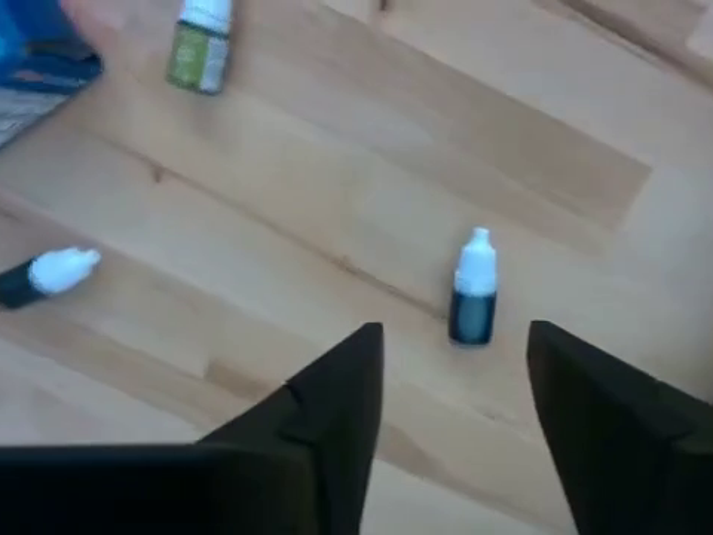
- Would moving the gripper 10 centimetres in its pointing direction leave it still before the dropper bottle at (474, 281)? True or false?
- false
- Looking at the gripper, is the dropper bottle at (474, 281) off to its left or its right? Answer in a sentence.
- Horizontally, the dropper bottle at (474, 281) is offset from the gripper to the right.
